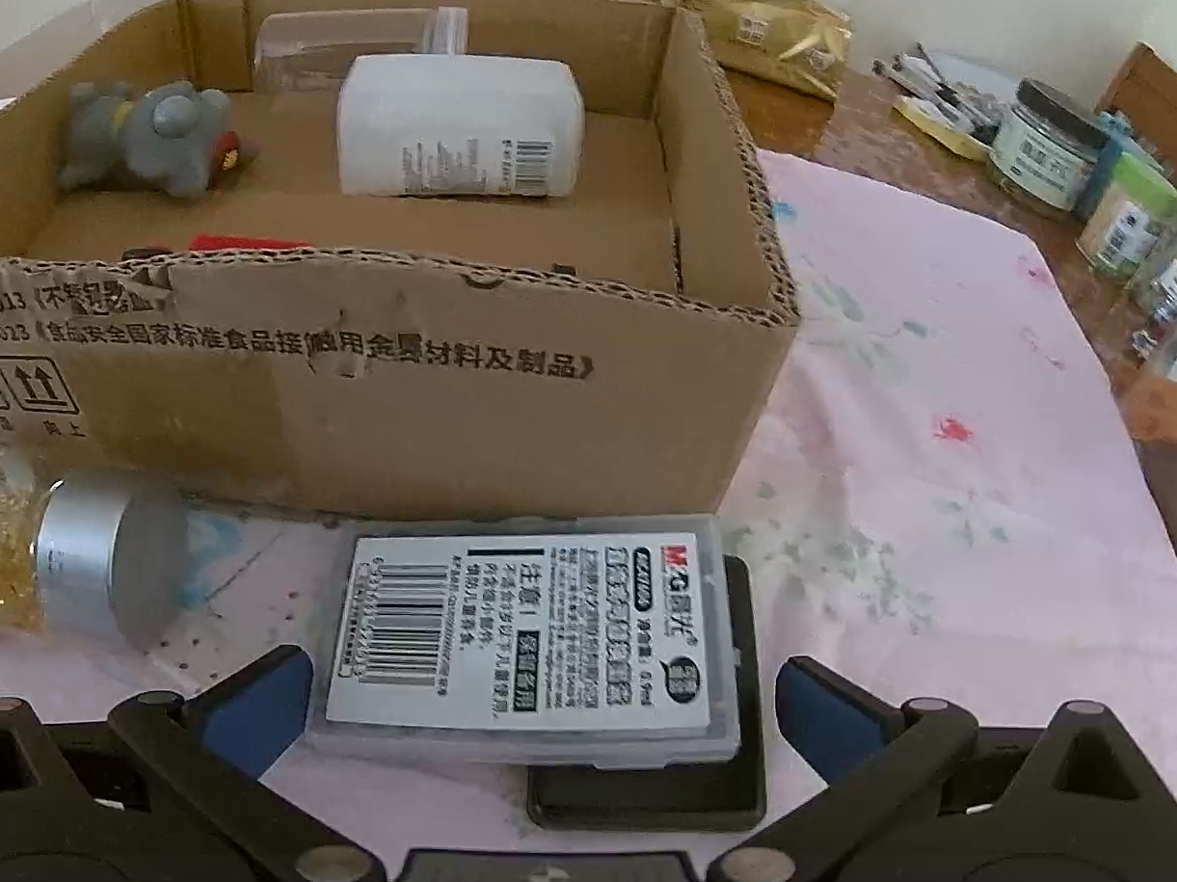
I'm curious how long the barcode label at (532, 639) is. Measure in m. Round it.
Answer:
0.08 m
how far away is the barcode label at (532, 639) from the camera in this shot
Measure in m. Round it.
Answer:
0.14 m
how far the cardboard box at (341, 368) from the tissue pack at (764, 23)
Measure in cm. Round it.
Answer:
42 cm
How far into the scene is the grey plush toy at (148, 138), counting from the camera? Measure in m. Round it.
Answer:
0.20 m
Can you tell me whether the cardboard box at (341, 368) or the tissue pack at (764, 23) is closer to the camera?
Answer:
The cardboard box
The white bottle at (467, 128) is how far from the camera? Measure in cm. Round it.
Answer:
22 cm
